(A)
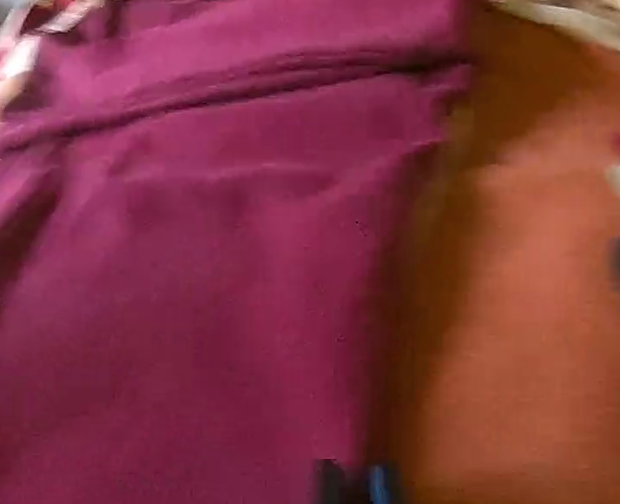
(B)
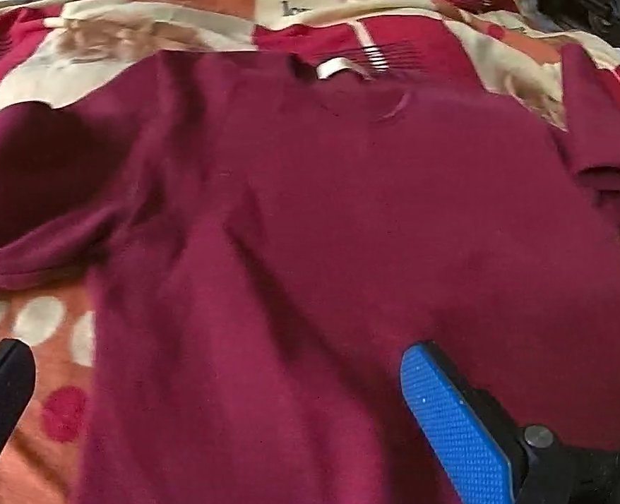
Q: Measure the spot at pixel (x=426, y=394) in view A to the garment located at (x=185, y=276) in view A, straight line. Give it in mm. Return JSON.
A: {"result_mm": 100}
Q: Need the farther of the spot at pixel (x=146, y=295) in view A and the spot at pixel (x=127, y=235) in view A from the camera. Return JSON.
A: {"result": "spot at pixel (x=127, y=235) in view A"}
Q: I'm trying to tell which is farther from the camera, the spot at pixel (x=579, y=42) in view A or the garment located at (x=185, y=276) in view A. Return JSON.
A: {"result": "spot at pixel (x=579, y=42) in view A"}
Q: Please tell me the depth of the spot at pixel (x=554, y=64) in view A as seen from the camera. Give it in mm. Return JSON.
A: {"result_mm": 285}
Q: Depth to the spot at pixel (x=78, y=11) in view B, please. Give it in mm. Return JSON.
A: {"result_mm": 419}
